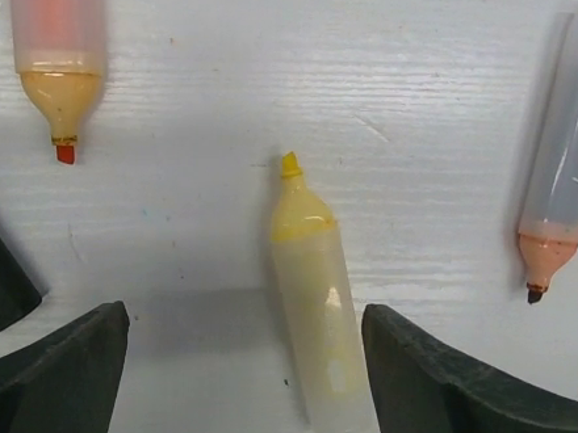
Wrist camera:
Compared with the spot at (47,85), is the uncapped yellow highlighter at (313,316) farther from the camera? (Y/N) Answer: Y.
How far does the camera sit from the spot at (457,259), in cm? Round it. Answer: 19 centimeters.
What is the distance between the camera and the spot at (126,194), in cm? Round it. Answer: 16 centimeters.
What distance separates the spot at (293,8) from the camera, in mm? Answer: 165 millimeters.
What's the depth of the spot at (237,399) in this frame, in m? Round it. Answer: 0.18 meters.
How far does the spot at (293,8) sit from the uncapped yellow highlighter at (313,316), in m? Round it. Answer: 0.10 meters.
